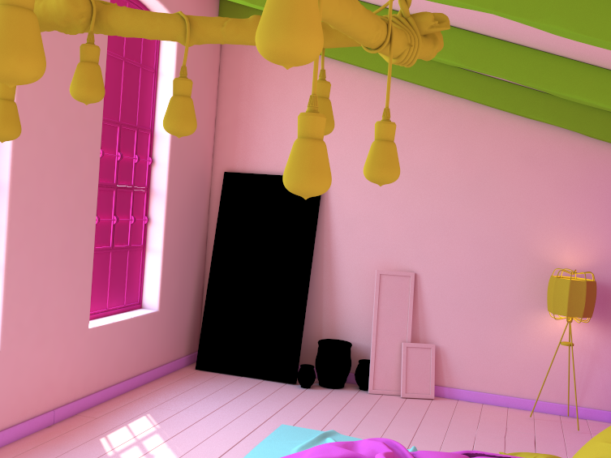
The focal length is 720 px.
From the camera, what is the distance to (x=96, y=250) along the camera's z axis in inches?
256

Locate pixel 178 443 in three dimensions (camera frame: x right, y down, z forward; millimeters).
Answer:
(-971, 1650, 5505)

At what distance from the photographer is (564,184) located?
23.5 feet

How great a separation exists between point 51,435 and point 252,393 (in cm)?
215

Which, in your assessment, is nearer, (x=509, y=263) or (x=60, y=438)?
(x=60, y=438)

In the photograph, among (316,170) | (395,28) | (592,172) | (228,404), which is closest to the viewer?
(316,170)

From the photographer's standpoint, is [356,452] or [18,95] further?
[18,95]

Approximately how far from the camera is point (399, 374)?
24.5 ft

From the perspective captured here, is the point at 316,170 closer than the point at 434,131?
Yes

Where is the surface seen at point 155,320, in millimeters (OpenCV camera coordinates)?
(-1515, 926, 7255)

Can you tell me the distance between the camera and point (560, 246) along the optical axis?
23.5 feet

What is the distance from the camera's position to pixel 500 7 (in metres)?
3.76

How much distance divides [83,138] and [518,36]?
346 centimetres

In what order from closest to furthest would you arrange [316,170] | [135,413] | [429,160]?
1. [316,170]
2. [135,413]
3. [429,160]

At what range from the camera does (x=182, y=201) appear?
7599mm

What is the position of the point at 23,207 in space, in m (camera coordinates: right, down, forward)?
(-2.04, -0.16, 5.20)

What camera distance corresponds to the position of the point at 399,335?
7.50m

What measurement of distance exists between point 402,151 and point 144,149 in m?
2.67

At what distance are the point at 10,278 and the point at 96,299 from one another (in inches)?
59.1

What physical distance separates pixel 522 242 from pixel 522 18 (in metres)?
3.91

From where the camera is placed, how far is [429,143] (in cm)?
753

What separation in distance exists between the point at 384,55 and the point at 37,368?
4.34 meters

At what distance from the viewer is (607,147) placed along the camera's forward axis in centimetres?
703
